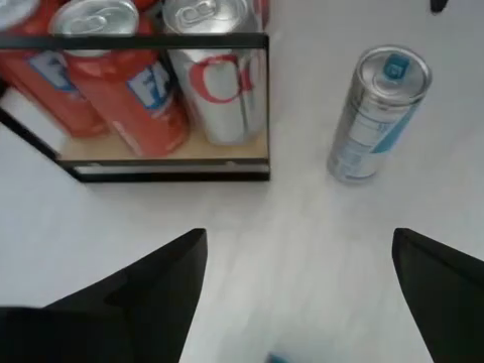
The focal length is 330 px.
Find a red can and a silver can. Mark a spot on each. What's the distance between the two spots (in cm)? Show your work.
Red can: at (32, 70), depth ≈ 22.3 cm
Silver can: at (392, 76), depth ≈ 22.4 cm
Difference across the image ≈ 24.8 cm
Depth difference = 22.4 - 22.3 = 0.1 cm
Total distance = sqrt(difference across the image^2 + depth difference^2) = sqrt(24.8^2 + 0.1^2) = 24.8 cm
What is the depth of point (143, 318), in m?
0.065
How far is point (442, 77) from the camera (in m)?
0.391
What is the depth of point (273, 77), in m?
0.394
